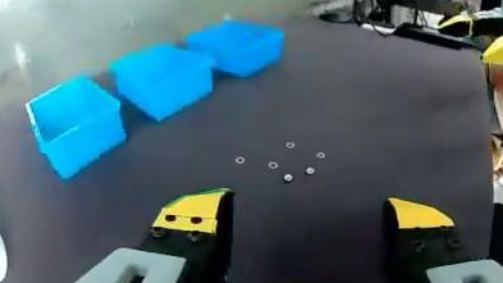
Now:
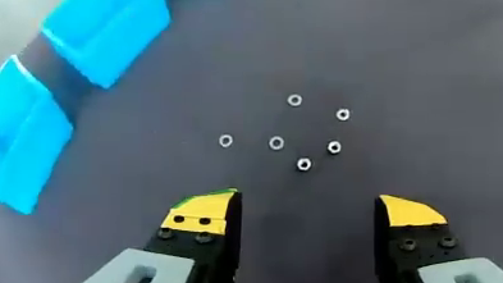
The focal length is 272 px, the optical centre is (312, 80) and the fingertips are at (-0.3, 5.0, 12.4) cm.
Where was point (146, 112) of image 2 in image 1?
[186, 139]
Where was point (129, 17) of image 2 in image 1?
[186, 77]
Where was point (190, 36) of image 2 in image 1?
[224, 103]
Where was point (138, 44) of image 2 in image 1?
[187, 98]
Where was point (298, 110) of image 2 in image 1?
[291, 150]
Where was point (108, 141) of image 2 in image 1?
[153, 151]
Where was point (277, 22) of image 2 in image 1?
[287, 101]
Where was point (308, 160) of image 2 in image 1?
[290, 175]
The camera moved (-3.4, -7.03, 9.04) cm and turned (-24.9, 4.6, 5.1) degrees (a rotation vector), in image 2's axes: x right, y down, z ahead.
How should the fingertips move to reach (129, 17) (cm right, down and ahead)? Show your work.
Same point in image 1: (186, 77)
Lens distortion: too large to triangulate
Estimated depth ≈ 20.8 cm
Right of the camera ≈ -17.1 cm
Down from the camera ≈ -5.9 cm
From the fingertips = (right, down, depth) − fingertips = (-17.1, -5.9, 20.8) − (-0.3, 5.0, 12.4) = (-16.8, -10.9, 8.4) cm
Would the fingertips close on that exact spot? no
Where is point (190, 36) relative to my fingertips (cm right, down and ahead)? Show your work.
Same point in image 1: (224, 103)
Lens distortion: too large to triangulate
Estimated depth ≈ 25.0 cm
Right of the camera ≈ -12.3 cm
Down from the camera ≈ -4.4 cm
From the fingertips = (right, down, depth) − fingertips = (-12.3, -4.4, 25.0) − (-0.3, 5.0, 12.4) = (-12.0, -9.4, 12.6) cm
Would the fingertips close on that exact spot? no
